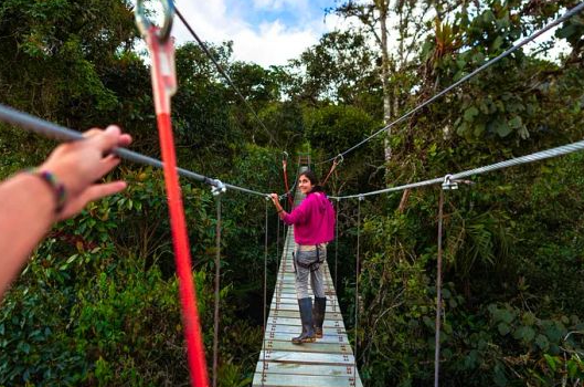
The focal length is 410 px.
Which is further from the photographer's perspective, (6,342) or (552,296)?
(552,296)

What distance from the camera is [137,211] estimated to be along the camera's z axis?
324 cm

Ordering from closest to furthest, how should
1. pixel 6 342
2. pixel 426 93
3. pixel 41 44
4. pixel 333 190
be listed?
pixel 6 342, pixel 426 93, pixel 41 44, pixel 333 190

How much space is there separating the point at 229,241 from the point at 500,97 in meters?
3.06

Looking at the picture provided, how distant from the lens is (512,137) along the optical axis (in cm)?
248

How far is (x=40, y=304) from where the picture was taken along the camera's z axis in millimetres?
2369

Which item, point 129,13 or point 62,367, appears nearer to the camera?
point 62,367

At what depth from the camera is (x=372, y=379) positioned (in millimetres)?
2948

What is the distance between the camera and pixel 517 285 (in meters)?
3.54

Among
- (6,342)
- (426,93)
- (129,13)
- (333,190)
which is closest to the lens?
(6,342)

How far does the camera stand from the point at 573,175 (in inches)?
161

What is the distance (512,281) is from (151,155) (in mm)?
4322

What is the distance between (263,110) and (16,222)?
13638mm

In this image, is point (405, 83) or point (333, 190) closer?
point (405, 83)

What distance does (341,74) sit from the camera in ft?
40.4

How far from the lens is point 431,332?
2.93 meters

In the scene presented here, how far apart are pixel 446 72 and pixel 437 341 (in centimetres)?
193

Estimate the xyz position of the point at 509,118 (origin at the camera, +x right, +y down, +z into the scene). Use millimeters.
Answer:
(1228, -422, 2320)

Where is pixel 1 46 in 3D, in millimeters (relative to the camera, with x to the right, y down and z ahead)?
(-2871, -1450, 4031)

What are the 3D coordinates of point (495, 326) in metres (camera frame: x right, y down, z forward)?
(1.41, 0.92, 2.93)

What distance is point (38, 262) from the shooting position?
2.75 m

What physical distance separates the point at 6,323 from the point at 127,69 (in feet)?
12.4

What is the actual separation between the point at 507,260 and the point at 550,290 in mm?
1106
